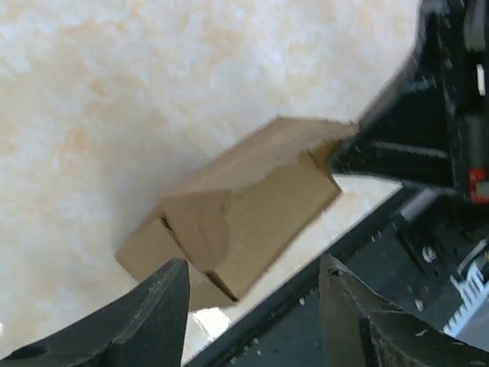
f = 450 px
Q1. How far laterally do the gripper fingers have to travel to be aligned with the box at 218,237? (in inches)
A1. 0.6 inches to the left or so.

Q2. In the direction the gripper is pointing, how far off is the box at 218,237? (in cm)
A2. 4.1 centimeters ahead.

